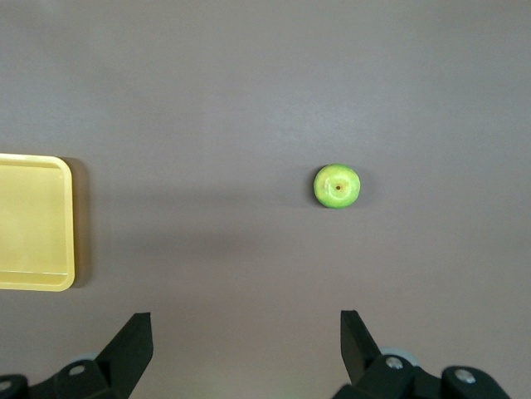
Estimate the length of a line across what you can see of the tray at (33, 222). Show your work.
Actual size ≈ 26.0 cm
Opposite edges: (37, 155), (37, 289)
Size in pixels = 289 - 155 = 134 px
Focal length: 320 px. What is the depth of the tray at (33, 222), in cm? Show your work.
Depth = focal length * actual size / size in pixels = 320 * 26.0 / 134 = 62.1 cm
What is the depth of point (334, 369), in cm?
68.3
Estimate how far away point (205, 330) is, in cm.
66.9
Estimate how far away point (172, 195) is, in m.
0.626
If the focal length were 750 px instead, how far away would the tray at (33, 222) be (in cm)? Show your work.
Depth = focal length * actual size / size in pixels = 750 * 26.0 / 134 = 145.5 cm
